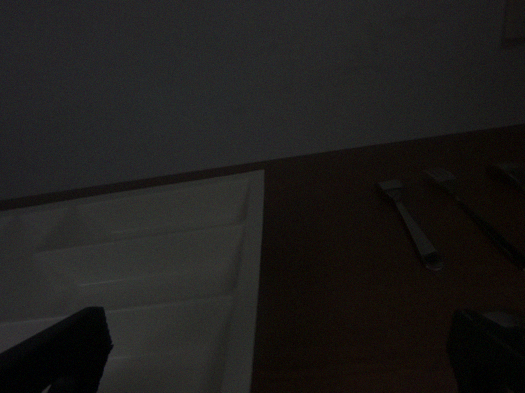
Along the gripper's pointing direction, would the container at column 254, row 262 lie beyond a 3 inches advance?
Yes
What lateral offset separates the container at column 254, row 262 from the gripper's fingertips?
0.7 inches left
